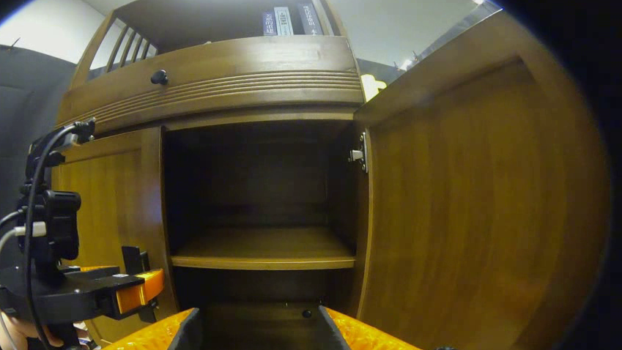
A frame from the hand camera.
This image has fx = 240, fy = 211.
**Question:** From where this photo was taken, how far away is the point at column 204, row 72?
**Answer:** The camera is 0.279 metres from the point at column 204, row 72.

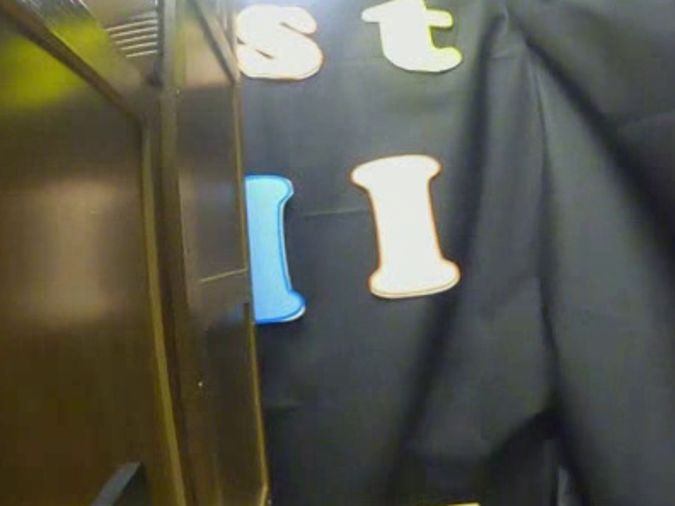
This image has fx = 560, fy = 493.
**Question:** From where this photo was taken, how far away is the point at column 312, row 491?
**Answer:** The camera is 0.922 metres from the point at column 312, row 491.

